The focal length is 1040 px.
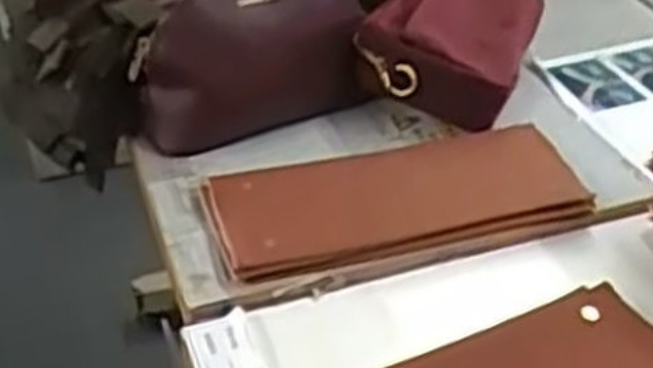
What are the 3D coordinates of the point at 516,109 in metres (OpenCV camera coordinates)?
(0.153, -0.060, 0.834)

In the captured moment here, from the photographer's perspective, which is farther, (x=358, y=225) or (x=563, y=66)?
(x=563, y=66)

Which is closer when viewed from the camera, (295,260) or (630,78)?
(295,260)

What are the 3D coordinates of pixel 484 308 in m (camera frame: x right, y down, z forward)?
(0.106, 0.083, 0.693)

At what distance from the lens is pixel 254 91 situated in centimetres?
79.9

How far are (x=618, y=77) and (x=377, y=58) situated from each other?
8.65 inches

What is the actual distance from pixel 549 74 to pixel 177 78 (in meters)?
0.316

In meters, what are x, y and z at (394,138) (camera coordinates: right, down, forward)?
(0.053, -0.036, 0.807)

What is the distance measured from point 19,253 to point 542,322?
1.398 meters

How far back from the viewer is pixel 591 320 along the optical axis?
2.062 ft

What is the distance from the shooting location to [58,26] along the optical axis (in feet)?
2.544

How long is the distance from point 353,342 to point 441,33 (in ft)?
0.834

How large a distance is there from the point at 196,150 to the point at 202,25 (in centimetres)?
9.7

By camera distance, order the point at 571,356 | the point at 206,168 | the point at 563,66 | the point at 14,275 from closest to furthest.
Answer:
the point at 571,356 → the point at 206,168 → the point at 563,66 → the point at 14,275

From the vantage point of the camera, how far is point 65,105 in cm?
78.3

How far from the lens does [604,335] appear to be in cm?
61.7

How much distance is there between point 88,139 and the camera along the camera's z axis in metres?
0.799

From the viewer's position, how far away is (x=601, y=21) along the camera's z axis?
0.940 metres

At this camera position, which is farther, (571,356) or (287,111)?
(287,111)

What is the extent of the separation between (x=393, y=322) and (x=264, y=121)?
0.213m

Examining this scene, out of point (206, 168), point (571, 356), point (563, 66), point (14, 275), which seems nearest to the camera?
point (571, 356)

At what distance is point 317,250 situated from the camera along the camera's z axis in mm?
674

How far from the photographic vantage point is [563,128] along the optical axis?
0.808 m
